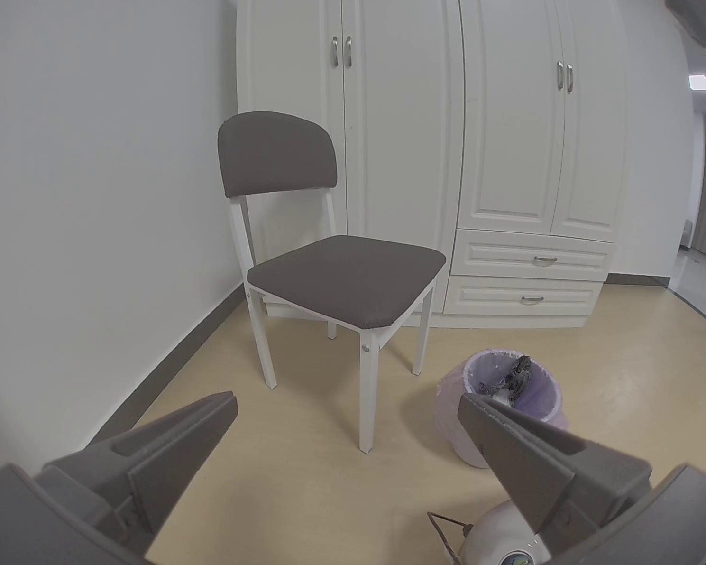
Need to know if the spot at x=362, y=88 is further from the camera than the spot at x=365, y=483. Reply YES or NO.
YES
Need to know if the spot at x=314, y=347 is further from the camera than the spot at x=332, y=450. Reply YES or NO.
YES
Need to know if the spot at x=310, y=134 is further from the camera than the spot at x=448, y=264. Reply YES or NO.
NO
How far is the spot at x=355, y=465 from the spot at x=310, y=134? Roughly is fine.
898mm
